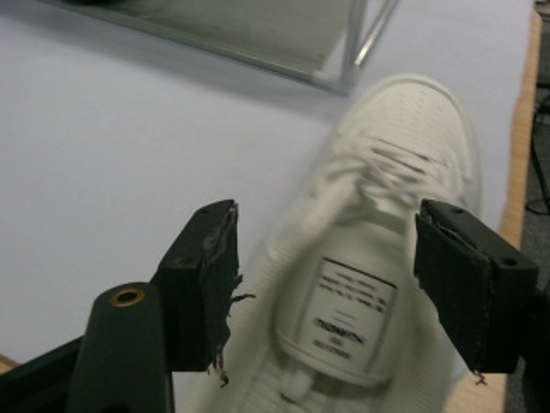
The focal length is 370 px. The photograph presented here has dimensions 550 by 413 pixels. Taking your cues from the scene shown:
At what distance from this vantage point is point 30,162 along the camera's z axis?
28.4 centimetres

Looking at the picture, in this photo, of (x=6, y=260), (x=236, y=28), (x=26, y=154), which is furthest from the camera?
(x=236, y=28)

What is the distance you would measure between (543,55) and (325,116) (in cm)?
143.8

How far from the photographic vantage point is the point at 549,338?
0.059m

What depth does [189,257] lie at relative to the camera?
0.074 m

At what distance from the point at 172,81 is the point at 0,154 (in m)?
0.140

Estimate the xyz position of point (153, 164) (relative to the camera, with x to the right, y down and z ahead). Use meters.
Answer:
(-0.088, -0.031, 0.278)

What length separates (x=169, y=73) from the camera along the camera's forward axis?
0.328 m

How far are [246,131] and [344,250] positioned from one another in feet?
0.502

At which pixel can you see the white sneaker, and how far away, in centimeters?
(396, 162), 17.9 centimeters

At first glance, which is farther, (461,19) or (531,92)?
(461,19)

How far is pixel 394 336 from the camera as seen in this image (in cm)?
15.9

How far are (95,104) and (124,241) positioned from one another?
0.440ft

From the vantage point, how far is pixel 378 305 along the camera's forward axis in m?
0.162

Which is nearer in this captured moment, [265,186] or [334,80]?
[265,186]

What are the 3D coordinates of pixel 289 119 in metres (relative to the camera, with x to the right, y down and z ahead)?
(0.012, -0.069, 0.296)

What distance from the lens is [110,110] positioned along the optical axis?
12.09 inches

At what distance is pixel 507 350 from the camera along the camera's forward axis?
7.0cm
